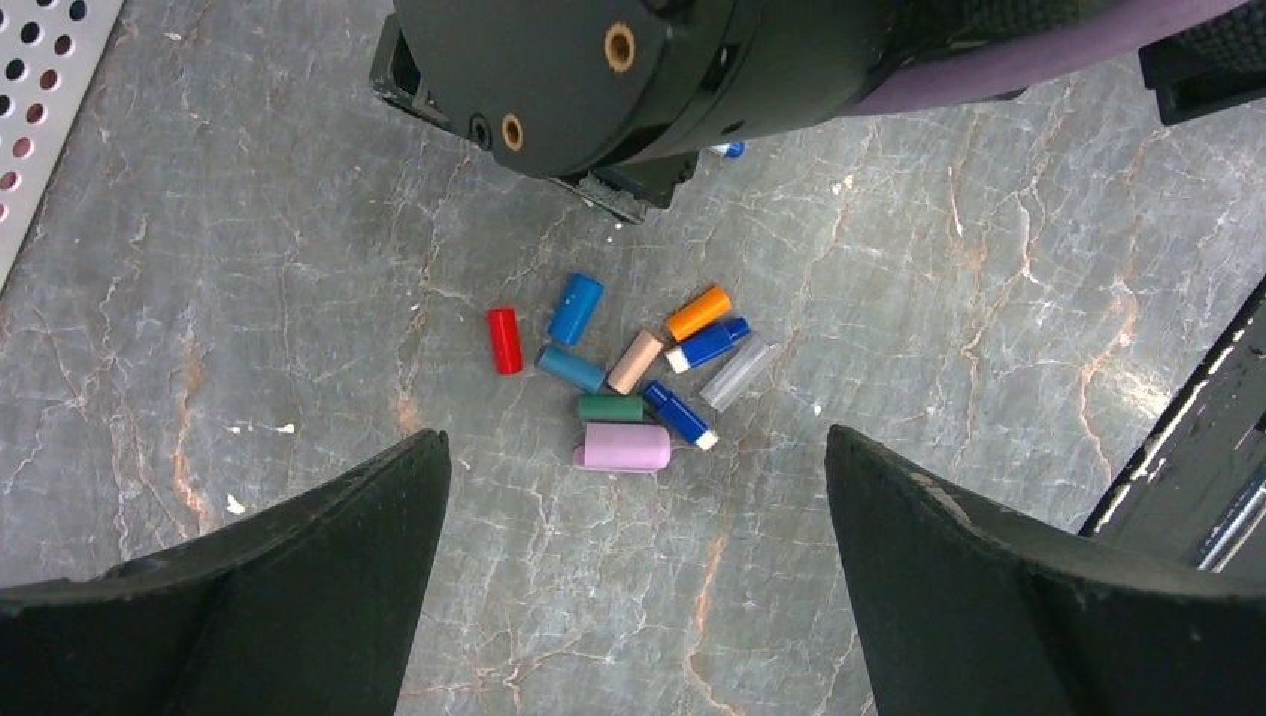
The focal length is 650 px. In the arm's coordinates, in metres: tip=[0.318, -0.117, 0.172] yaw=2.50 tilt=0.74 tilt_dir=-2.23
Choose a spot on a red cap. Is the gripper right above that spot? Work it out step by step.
Red cap: at (503, 327)
Where the gripper would land: (631, 354)
Gap right in the image ≈ -0.058 m
Gap up in the image ≈ 0.013 m
Image right, in the arm's axes = (cos(yaw), sin(yaw)) = (cos(2.50), sin(2.50)) = (-0.801, 0.598)
Image up, in the arm's axes = (-sin(yaw), cos(yaw)) = (-0.598, -0.801)
Move = gap right × image right + gap up × image up = -0.058 × (-0.801, 0.598) + 0.013 × (-0.598, -0.801) = (0.039, -0.045) m
New position = tip + move = (0.318, -0.117) + (0.039, -0.045) = (0.357, -0.162) m
Distance to move = √(0.039² + (-0.045)²) = 0.060 m
Lined up (within 0.02 m)? 0.060 ≥ 0.02, so no
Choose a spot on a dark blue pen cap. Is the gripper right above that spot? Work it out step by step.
Dark blue pen cap: at (578, 305)
Where the gripper would land: (631, 354)
Gap right in the image ≈ -0.024 m
Gap up in the image ≈ 0.023 m
Image right, in the arm's axes = (cos(yaw), sin(yaw)) = (cos(2.50), sin(2.50)) = (-0.801, 0.598)
Image up, in the arm's axes = (-sin(yaw), cos(yaw)) = (-0.598, -0.801)
Move = gap right × image right + gap up × image up = -0.024 × (-0.801, 0.598) + 0.023 × (-0.598, -0.801) = (0.005, -0.033) m
New position = tip + move = (0.318, -0.117) + (0.005, -0.033) = (0.323, -0.150) m
Distance to move = √(0.005² + (-0.033)²) = 0.033 m
Lined up (within 0.02 m)? 0.033 ≥ 0.02, so no
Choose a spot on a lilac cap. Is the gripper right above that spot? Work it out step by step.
Lilac cap: at (626, 448)
Where the gripper would land: (631, 354)
Gap right in the image ≈ -0.002 m
Gap up in the image ≈ -0.042 m
Image right, in the arm's axes = (cos(yaw), sin(yaw)) = (cos(2.50), sin(2.50)) = (-0.801, 0.598)
Image up, in the arm's axes = (-sin(yaw), cos(yaw)) = (-0.598, -0.801)
Move = gap right × image right + gap up × image up = -0.002 × (-0.801, 0.598) + (-0.042) × (-0.598, -0.801) = (0.027, 0.032) m
New position = tip + move = (0.318, -0.117) + (0.027, 0.032) = (0.345, -0.085) m
Distance to move = √(0.027² + 0.032²) = 0.042 m
Lined up (within 0.02 m)? 0.042 ≥ 0.02, so no
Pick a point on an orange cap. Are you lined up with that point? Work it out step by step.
Orange cap: at (709, 306)
Where the gripper would land: (631, 354)
Gap right in the image ≈ 0.036 m
Gap up in the image ≈ 0.022 m
Image right, in the arm's axes = (cos(yaw), sin(yaw)) = (cos(2.50), sin(2.50)) = (-0.801, 0.598)
Image up, in the arm's axes = (-sin(yaw), cos(yaw)) = (-0.598, -0.801)
Move = gap right × image right + gap up × image up = 0.036 × (-0.801, 0.598) + 0.022 × (-0.598, -0.801) = (-0.042, 0.004) m
New position = tip + move = (0.318, -0.117) + (-0.042, 0.004) = (0.276, -0.113) m
Distance to move = √((-0.042)² + 0.004²) = 0.042 m
Lined up (within 0.02 m)? 0.042 ≥ 0.02, so no
